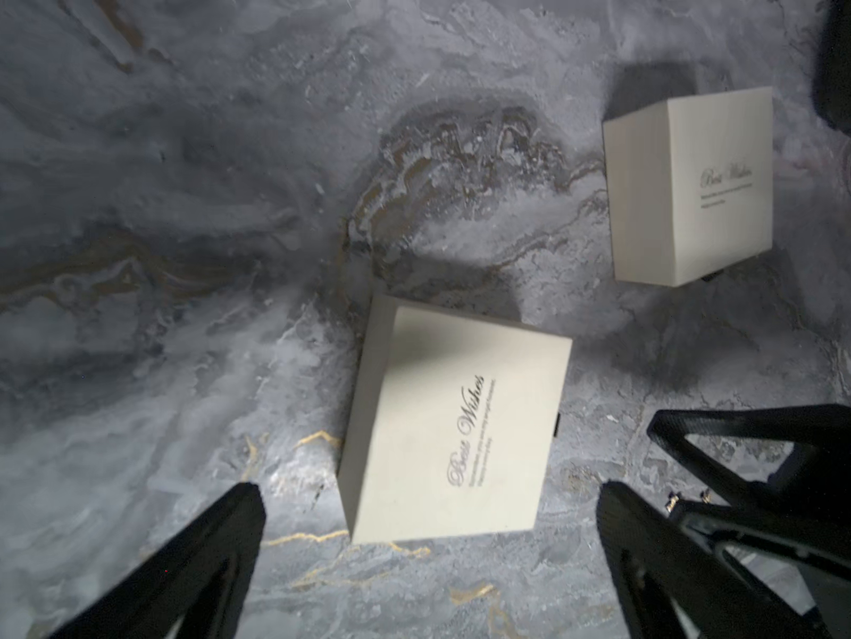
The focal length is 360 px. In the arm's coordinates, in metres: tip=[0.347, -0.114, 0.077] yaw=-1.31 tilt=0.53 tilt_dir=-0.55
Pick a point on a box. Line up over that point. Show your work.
Box: pixel (459, 384)
Going straight down, the gripper lands at: (396, 446)
Error right in the picture ≈ 0.023 m
Error up in the picture ≈ 0.018 m
Picture right, in the arm's axes = (cos(yaw), sin(yaw)) = (cos(-1.31), sin(-1.31)) = (0.258, -0.966)
Picture up, in the arm's axes = (-sin(yaw), cos(yaw)) = (0.966, 0.258)
Move = error right × picture right + error up × picture up = 0.023 × (0.258, -0.966) + 0.018 × (0.966, 0.258) = (0.023, -0.018) m
Goal = tip + move = (0.347, -0.114) + (0.023, -0.018) = (0.370, -0.132) m
Length of the move = √(0.023² + (-0.018)²) = 0.029 m
Lined up before moving (within 0.02 m)? 0.029 ≥ 0.02, so no
